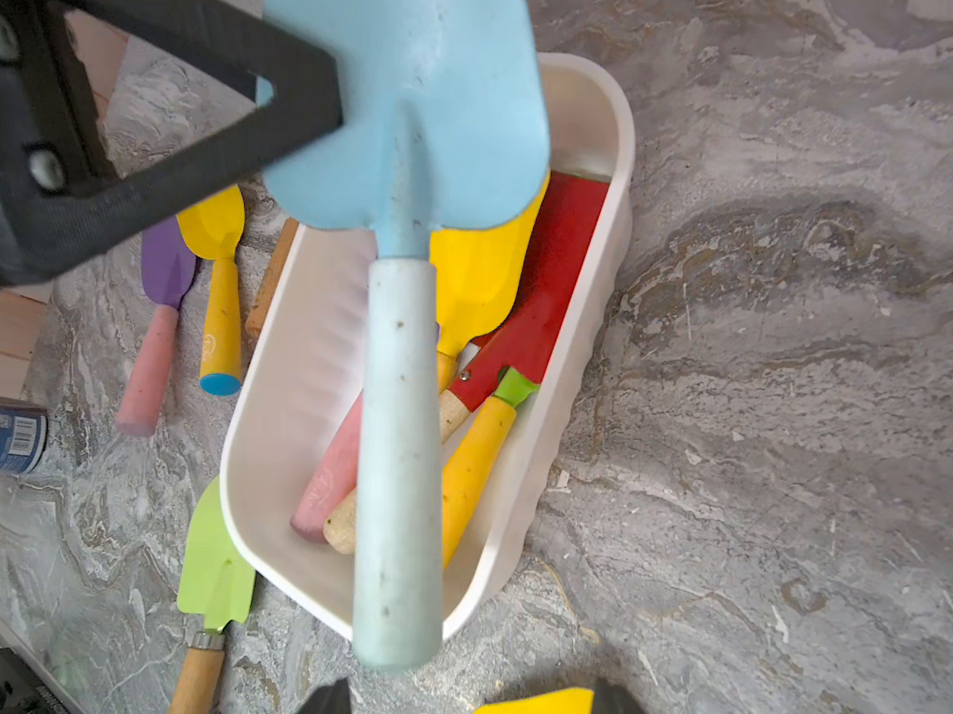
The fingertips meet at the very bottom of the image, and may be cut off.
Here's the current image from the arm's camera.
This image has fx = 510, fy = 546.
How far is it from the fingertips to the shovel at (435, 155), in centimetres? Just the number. 11.9
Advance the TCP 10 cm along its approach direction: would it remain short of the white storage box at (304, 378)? Yes.
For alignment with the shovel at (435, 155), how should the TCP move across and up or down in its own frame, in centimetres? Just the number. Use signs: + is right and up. (-1.1, 8.7)
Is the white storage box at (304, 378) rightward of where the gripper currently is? No.
